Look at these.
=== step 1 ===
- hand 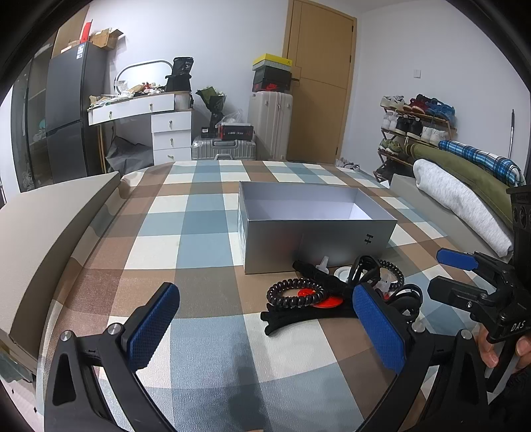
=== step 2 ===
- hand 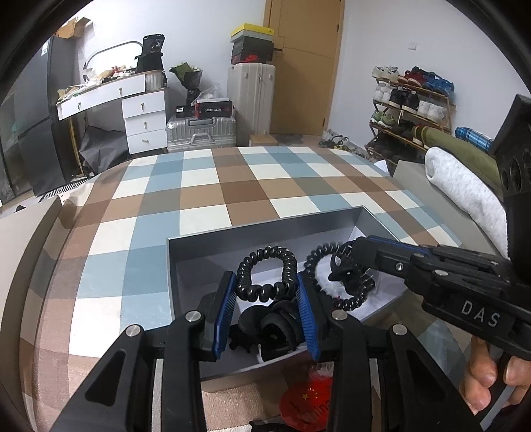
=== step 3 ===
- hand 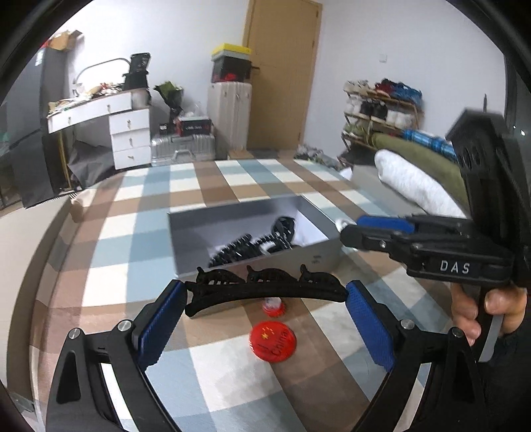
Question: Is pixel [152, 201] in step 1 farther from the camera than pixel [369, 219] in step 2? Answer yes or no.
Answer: yes

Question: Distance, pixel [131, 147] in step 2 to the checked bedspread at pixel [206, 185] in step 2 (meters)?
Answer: 1.474 m

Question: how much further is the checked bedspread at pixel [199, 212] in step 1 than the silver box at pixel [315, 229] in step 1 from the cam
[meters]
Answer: 0.113 m

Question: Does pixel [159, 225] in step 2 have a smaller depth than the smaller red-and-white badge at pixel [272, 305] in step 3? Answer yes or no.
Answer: no

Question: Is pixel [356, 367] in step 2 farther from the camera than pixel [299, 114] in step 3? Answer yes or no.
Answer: no

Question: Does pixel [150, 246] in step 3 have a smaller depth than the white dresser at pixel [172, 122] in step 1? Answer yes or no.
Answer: yes

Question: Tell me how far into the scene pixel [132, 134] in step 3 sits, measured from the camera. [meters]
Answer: 1.237 m

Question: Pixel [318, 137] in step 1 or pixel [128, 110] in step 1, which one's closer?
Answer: pixel [128, 110] in step 1

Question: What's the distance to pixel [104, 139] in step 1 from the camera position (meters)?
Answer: 1.380 m

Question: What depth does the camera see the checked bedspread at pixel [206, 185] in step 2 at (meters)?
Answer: 0.316 m

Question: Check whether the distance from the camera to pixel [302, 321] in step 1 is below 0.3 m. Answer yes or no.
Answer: yes

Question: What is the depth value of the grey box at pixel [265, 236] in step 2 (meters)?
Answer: 0.165 m

